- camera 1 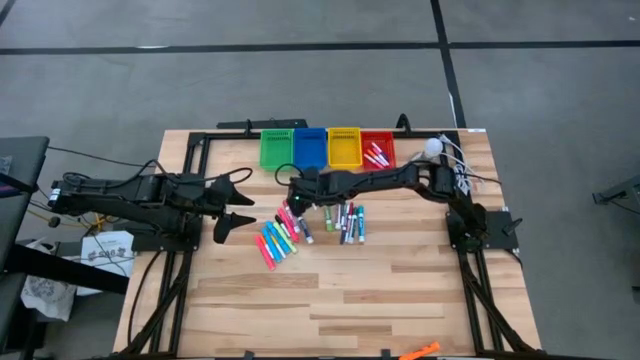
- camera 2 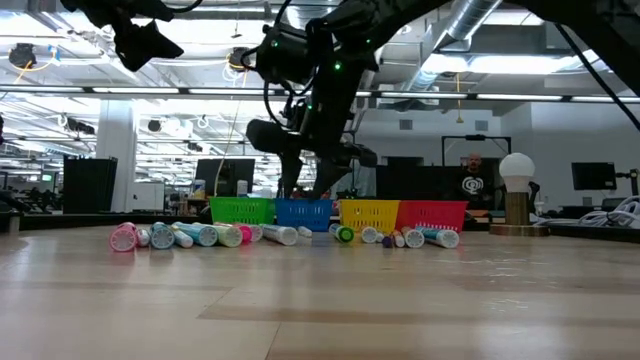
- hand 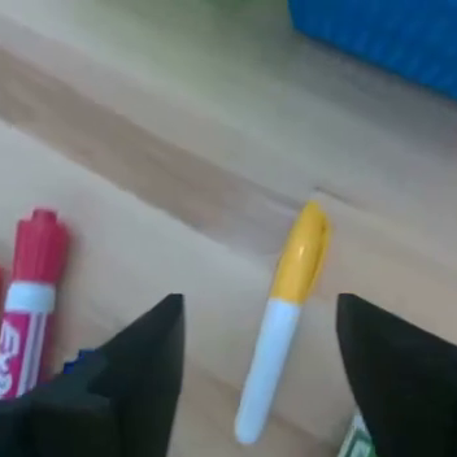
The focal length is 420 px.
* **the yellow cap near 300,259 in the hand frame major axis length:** 3.8 centimeters.
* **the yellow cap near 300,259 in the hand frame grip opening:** 1.5 centimeters.
